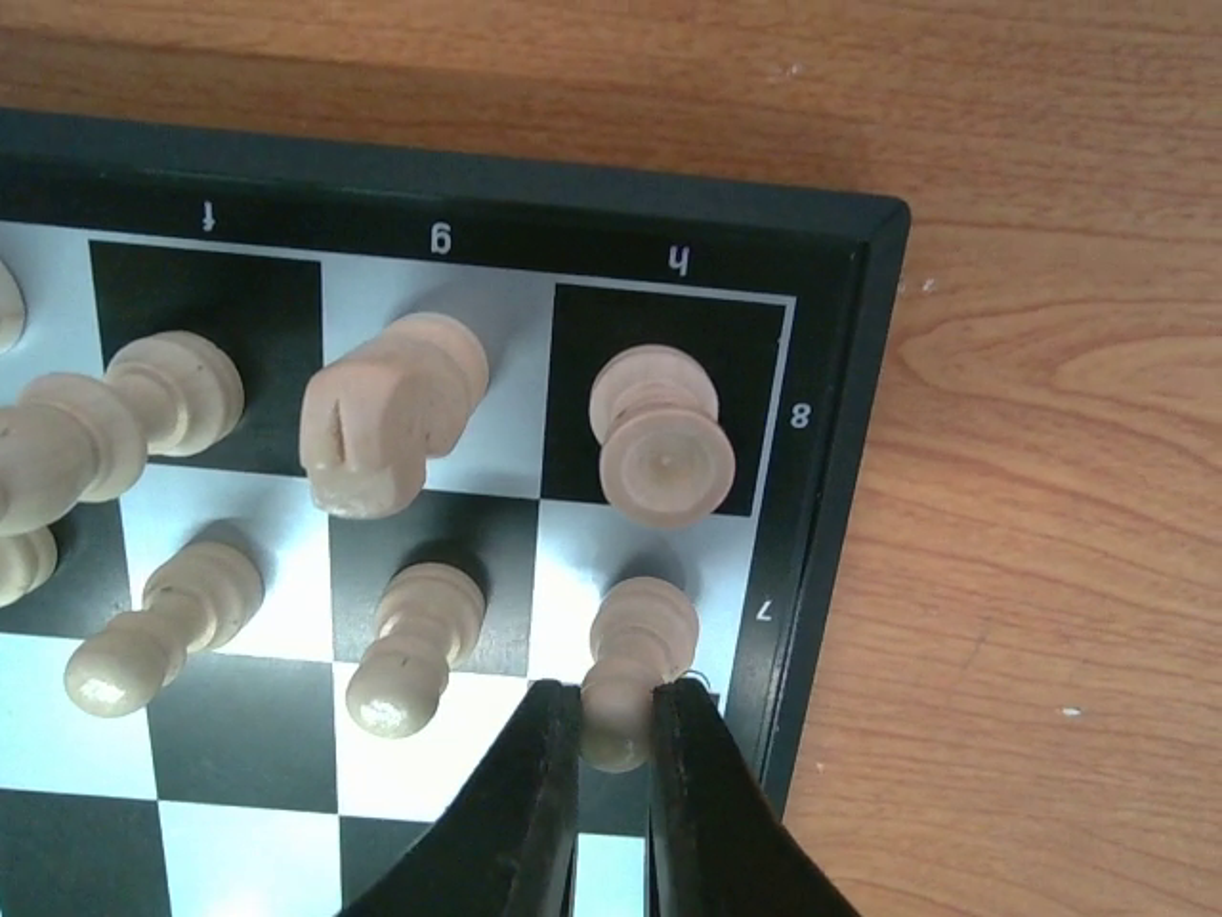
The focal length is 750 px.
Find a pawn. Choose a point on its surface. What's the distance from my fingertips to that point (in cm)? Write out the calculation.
Where the fingertips would meet: at (620, 722), depth: about 9.5 cm
Pawn: at (201, 597), depth: about 10.5 cm
Forward = object depth - fingertip depth = 10.5 - 9.5 = 1.0 cm
Right of the fingertips: about -5.9 cm
Down from the fingertips: about -1.4 cm
Total distance = sqrt(forward^2 + right^2 + down^2) = sqrt(1.0^2 + (-5.9)^2 + (-1.4)^2) = 6.1 cm
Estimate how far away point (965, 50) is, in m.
0.106
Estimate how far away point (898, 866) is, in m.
0.155
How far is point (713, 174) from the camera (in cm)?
11.2
